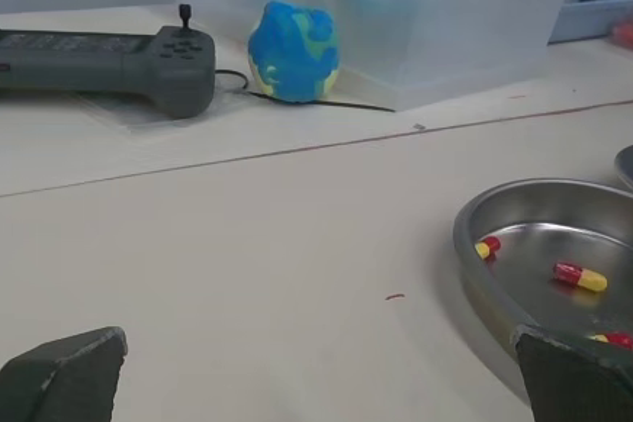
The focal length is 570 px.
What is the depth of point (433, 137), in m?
0.351
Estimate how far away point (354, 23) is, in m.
0.387
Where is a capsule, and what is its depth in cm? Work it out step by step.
Location: (581, 277)
Edge pixels: (553, 268), (605, 285)
Apparent span = sqrt((605 - 553)**2 + (285 - 268)**2) = 55 px
Physical span ~ 2.1 cm
Depth = focal length * physical span / apparent span = 570 * 2.1 / 55 = 21.8 cm
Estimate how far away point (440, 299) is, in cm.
22.1
